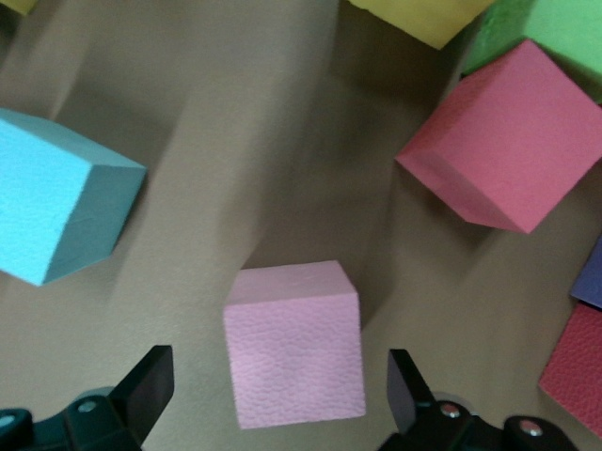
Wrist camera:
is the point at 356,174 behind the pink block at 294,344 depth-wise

yes

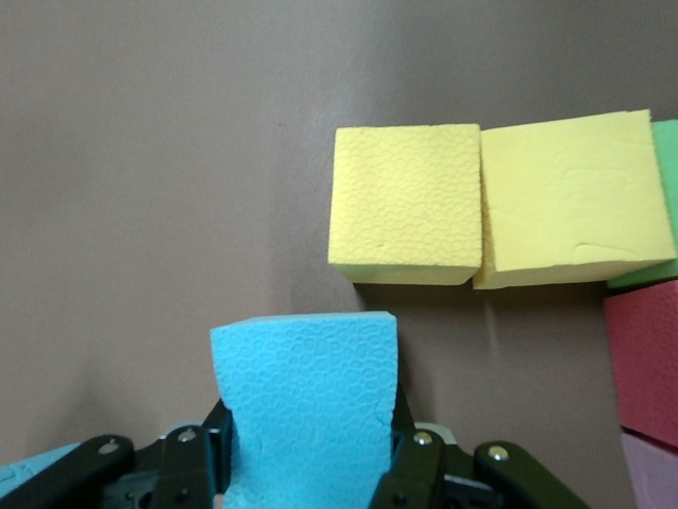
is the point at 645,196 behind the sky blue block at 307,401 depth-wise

yes

